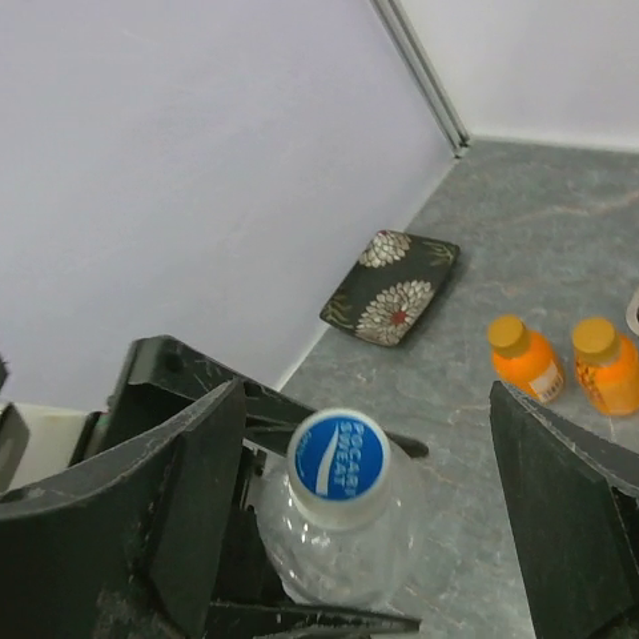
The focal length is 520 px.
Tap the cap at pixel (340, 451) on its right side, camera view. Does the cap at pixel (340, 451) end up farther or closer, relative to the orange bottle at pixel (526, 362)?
farther
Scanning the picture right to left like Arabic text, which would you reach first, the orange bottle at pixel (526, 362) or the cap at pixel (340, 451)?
the orange bottle
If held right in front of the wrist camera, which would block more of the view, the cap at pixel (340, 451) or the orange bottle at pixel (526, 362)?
the orange bottle
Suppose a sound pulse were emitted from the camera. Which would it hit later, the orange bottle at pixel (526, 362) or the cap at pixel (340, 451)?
the orange bottle
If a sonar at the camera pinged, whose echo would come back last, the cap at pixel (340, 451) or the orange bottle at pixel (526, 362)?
the orange bottle
